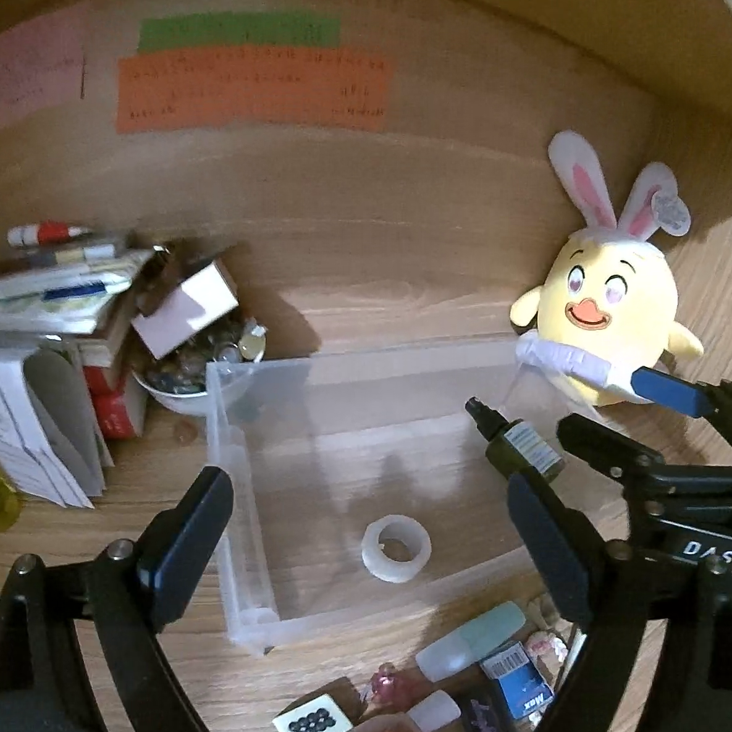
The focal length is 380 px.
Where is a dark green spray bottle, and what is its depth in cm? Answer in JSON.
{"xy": [516, 447], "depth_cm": 25.5}
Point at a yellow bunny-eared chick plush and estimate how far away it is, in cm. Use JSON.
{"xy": [609, 299], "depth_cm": 29.3}
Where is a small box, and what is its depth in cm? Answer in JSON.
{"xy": [509, 673], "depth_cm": 15.5}
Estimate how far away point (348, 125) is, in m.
0.251
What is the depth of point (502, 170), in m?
0.309
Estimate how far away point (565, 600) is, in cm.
6.5
